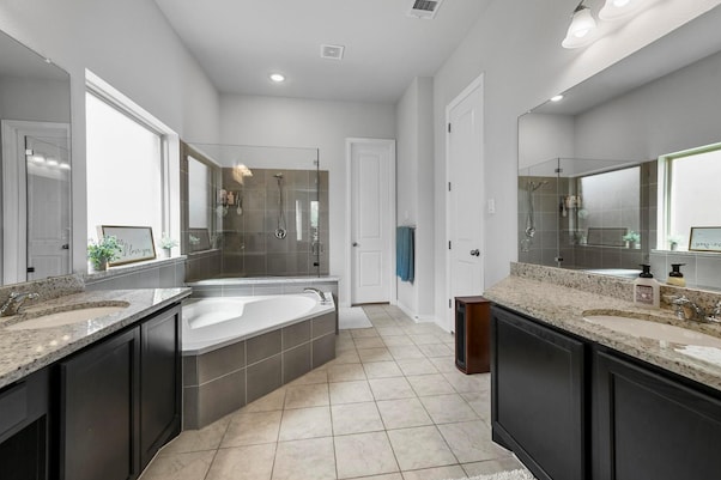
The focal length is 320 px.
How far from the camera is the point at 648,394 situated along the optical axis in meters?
0.84

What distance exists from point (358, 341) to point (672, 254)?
2.42m

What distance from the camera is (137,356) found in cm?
129

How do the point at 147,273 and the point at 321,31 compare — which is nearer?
the point at 147,273

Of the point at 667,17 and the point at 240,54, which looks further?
the point at 240,54

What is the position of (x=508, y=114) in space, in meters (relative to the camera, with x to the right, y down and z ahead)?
(1.06, -0.90, 2.30)

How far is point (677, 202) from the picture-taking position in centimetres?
125

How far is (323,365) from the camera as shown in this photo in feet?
8.47

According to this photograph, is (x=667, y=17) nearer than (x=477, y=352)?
Yes

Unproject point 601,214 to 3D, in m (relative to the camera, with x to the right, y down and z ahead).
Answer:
(1.22, -0.13, 1.61)

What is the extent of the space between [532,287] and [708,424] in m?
1.05

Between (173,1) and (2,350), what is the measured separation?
108 inches

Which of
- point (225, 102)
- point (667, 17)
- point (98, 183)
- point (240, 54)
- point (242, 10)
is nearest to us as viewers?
point (667, 17)

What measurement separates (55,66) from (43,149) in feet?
1.38

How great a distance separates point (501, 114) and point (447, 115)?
3.35ft

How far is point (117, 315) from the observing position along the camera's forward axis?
124 cm

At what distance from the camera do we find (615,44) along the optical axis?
1.48m

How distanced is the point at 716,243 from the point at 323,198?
3718 millimetres

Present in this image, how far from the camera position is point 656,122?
1.33 metres

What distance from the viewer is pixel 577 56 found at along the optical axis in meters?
1.70

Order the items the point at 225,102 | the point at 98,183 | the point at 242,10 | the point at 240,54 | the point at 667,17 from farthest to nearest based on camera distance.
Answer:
the point at 225,102
the point at 240,54
the point at 242,10
the point at 98,183
the point at 667,17

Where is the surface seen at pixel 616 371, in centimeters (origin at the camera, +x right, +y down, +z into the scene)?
(74, 38, 93)

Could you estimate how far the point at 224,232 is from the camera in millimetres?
3754
